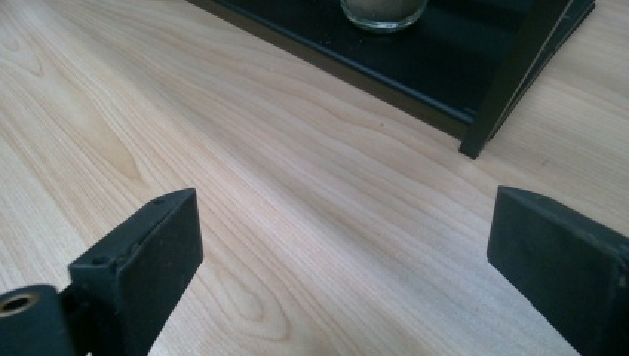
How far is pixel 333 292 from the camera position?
5.49 inches

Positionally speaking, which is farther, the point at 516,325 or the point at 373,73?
the point at 373,73

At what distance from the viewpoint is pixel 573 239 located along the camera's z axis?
0.221ft

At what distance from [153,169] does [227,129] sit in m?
0.048

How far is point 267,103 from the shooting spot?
0.209 meters

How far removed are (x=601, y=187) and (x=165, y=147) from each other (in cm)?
23.7

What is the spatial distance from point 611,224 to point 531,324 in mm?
68

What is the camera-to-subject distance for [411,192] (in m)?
0.166

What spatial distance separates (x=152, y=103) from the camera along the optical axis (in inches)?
8.43

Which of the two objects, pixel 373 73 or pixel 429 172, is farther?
pixel 373 73

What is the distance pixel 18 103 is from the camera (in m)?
0.221

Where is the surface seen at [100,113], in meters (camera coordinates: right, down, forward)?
(-0.141, -0.043, 0.211)

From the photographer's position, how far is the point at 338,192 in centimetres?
16.8

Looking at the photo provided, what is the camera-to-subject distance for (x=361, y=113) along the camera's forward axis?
0.653 feet

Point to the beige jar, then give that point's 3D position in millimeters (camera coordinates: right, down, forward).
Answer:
(384,14), at (46, -106, 205)

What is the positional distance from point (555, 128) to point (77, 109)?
0.987 ft

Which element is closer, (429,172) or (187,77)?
(429,172)

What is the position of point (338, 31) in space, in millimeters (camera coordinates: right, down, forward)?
(18, -104, 227)
